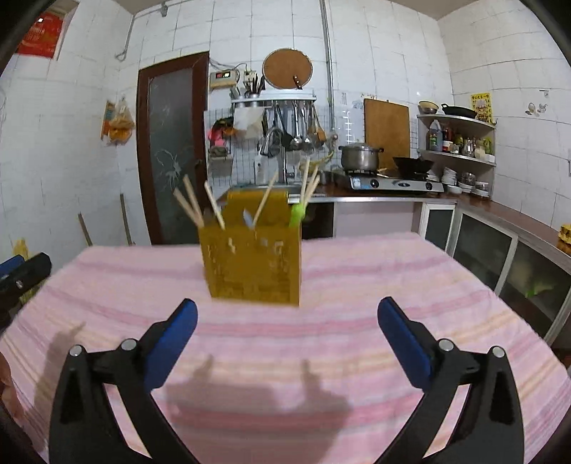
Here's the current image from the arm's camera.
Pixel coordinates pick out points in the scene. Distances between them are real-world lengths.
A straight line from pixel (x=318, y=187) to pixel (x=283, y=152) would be 0.35 m long.
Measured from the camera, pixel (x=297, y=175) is 1.53 m away.
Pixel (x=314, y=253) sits 0.49 m from the camera.
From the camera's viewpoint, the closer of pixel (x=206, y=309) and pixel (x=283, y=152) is pixel (x=206, y=309).
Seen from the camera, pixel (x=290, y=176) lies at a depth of 1.53 m.
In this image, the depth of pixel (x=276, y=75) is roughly 1.30 m.
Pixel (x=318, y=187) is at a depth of 1.36 m.
